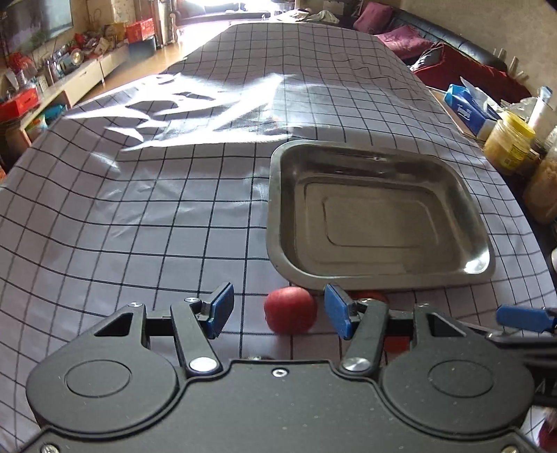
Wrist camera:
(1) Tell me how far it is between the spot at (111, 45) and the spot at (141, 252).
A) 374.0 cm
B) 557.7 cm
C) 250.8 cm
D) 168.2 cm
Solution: A)
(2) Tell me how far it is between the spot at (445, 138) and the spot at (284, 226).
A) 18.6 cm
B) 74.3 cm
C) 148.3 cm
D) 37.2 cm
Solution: D)
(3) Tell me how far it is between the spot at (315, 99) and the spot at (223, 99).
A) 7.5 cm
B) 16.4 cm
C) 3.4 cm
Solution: B)
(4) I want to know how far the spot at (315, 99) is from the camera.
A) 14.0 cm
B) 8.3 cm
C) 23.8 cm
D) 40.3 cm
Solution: D)
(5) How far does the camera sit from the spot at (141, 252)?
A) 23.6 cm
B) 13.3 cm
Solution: A)
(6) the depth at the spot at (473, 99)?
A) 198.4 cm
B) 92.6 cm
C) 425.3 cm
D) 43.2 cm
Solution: D)
